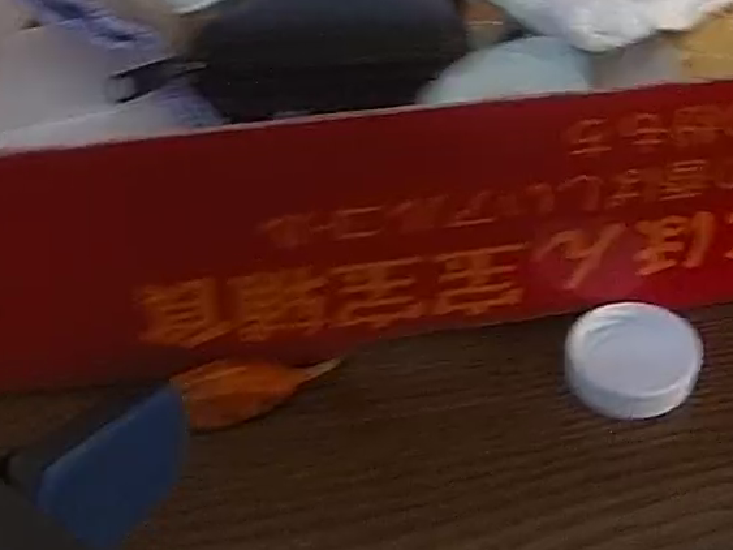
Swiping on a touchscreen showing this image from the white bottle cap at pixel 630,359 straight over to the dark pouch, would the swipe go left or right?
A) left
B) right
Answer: A)
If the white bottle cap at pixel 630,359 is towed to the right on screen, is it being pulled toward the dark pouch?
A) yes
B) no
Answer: B)
